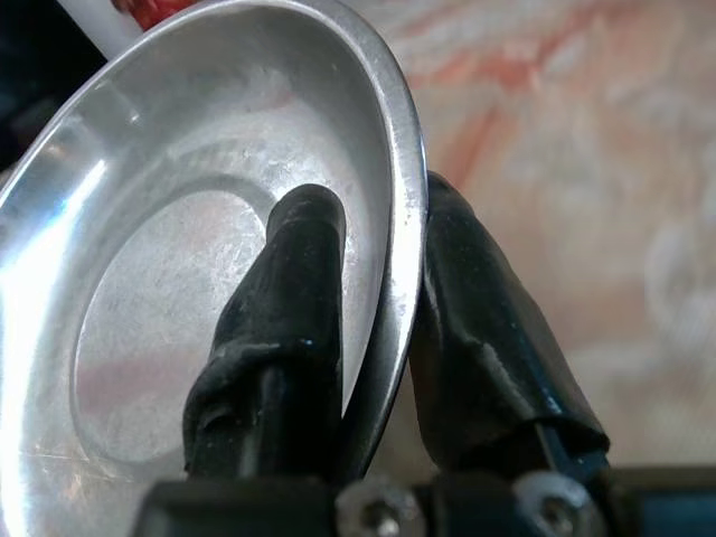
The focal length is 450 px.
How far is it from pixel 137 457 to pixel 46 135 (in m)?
0.130

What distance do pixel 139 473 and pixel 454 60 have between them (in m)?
0.261

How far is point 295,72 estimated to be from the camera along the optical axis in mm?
134

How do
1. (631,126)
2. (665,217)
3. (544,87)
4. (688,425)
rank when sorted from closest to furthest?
(688,425) < (665,217) < (631,126) < (544,87)

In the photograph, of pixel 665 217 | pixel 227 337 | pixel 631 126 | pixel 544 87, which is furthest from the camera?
pixel 544 87

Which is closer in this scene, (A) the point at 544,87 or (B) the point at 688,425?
(B) the point at 688,425

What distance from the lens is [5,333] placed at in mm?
166

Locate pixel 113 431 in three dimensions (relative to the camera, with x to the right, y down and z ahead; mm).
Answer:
(-74, 51, 134)

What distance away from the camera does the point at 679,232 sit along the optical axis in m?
0.143

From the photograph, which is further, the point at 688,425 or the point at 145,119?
the point at 145,119

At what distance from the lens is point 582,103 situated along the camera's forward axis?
0.662ft

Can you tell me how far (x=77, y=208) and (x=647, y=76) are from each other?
0.813 feet

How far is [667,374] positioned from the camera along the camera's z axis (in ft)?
0.396

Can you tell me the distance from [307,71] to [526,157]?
0.357 ft

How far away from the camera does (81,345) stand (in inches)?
6.29

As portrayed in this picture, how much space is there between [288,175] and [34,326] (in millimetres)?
117

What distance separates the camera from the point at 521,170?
0.189 meters

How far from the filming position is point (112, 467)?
13.0 cm

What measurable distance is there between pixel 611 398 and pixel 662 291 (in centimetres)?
3.8

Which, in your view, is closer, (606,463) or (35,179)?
(606,463)

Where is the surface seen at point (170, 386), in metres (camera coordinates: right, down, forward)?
(-0.054, 0.036, 0.130)

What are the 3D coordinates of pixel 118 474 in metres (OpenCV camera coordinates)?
(-0.069, 0.061, 0.128)

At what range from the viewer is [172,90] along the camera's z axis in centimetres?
16.4
